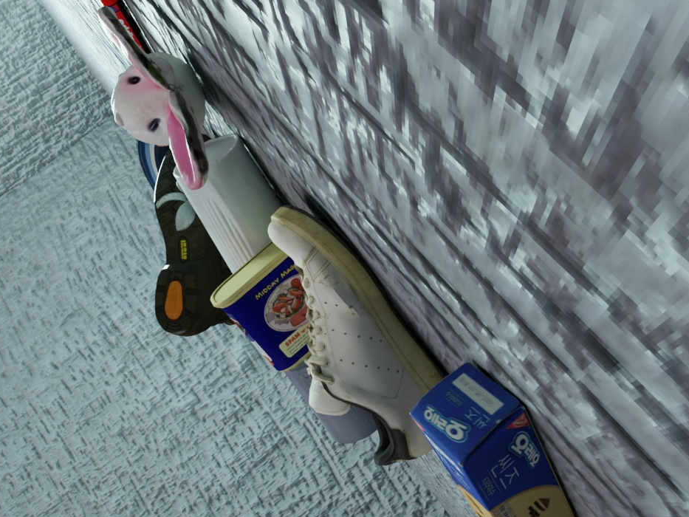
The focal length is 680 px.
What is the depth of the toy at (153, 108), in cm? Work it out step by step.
Edges: (101, 7), (200, 187)
Physical span parallel to the image plane ≈ 18.7 cm
Apparent span = √((200 - 101)² + (187 - 7)²) = 205 px
Distance = focal length × physical span / apparent span = 680 × 18.7 / 205 = 62.0 cm
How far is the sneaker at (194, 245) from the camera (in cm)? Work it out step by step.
Edges: (170, 152), (170, 333)
Physical span parallel to the image plane ≈ 21.8 cm
Apparent span = 333 - 152 = 181 px
Distance = focal length × physical span / apparent span = 680 × 21.8 / 181 = 81.9 cm
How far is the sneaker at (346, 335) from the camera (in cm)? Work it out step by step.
Edges: (268, 227), (431, 450)
Physical span parallel to the image plane ≈ 23.0 cm
Apparent span = √((431 - 268)² + (450 - 227)²) = 276 px
Distance = focal length × physical span / apparent span = 680 × 23.0 / 276 = 56.7 cm
